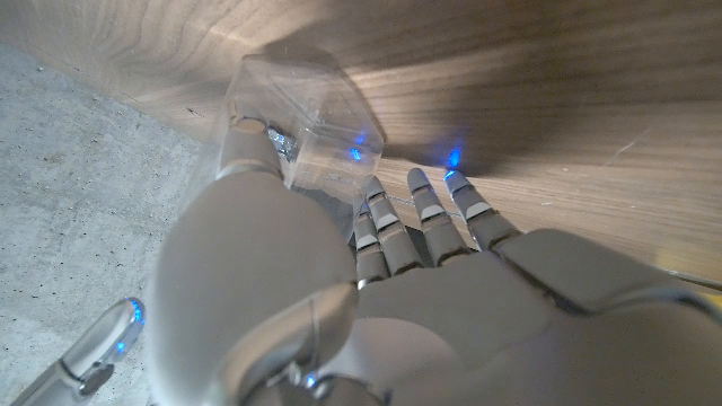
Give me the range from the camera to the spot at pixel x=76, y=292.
69.5 cm
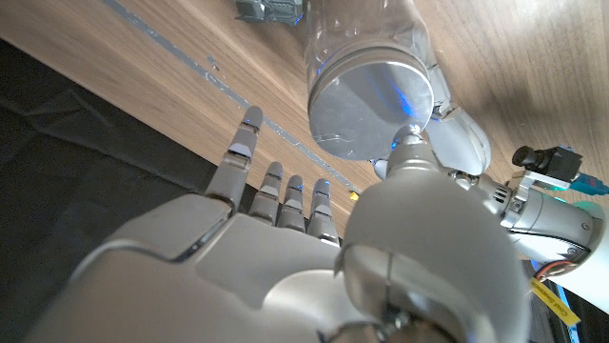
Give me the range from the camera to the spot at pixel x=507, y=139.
28.2 cm
